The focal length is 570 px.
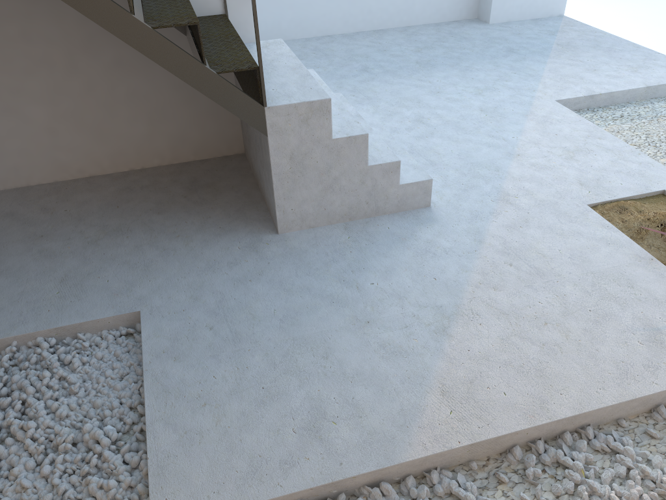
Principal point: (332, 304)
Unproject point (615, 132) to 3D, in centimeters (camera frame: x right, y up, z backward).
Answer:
(219, 133, -445)

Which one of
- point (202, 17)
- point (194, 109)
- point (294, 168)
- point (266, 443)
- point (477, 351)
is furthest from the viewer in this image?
point (194, 109)

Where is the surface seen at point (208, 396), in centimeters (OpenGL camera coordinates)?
(-51, -37, -234)

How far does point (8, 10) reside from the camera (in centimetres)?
322

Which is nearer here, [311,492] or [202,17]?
[311,492]

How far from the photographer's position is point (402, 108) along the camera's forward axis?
15.4 feet

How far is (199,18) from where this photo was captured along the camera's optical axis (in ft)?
11.4

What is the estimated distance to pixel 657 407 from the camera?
2.32 m

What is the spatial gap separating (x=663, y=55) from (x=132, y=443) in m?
5.88

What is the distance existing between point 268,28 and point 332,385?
16.8 feet

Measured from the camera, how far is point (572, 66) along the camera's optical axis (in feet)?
17.5

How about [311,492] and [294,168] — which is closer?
[311,492]

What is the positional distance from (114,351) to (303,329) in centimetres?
88

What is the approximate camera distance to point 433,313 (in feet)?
8.83

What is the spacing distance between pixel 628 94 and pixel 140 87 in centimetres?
395

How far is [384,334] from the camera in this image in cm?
259

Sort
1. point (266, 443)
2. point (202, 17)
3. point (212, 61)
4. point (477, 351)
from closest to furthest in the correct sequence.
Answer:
point (266, 443), point (477, 351), point (212, 61), point (202, 17)

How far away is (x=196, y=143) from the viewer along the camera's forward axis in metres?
3.99

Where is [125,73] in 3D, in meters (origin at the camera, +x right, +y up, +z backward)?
(-1.30, 1.44, -3.59)

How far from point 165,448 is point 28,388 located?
2.50ft

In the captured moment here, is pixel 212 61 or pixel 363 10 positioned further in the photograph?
pixel 363 10

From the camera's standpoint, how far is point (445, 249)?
310 cm

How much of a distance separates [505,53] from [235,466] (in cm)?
518
